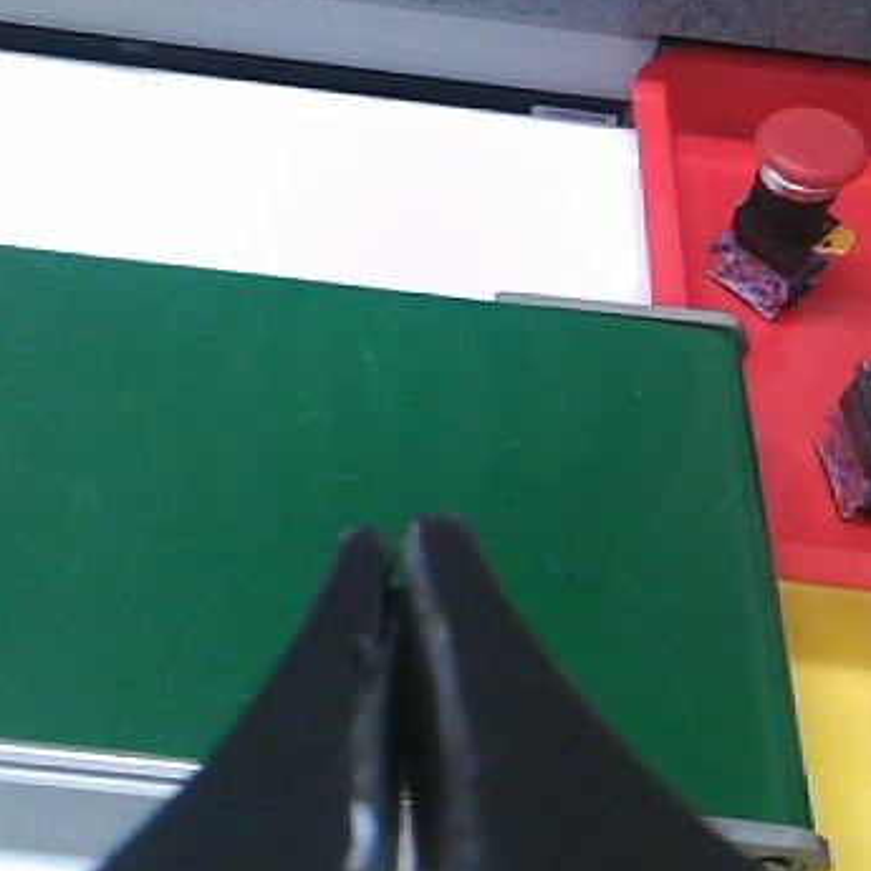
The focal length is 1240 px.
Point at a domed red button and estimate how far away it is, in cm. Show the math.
Pixel: (811, 147)
Endpoints: (758, 147), (864, 147)
Apparent size = 864 - 758 = 106 px
True size ≈ 3.6 cm
Distance from the camera = focal length * true size / apparent size = 1240 * 3.6 / 106 = 42.1 cm
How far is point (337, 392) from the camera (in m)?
0.353
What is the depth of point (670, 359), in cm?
37.2
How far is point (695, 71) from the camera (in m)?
0.521
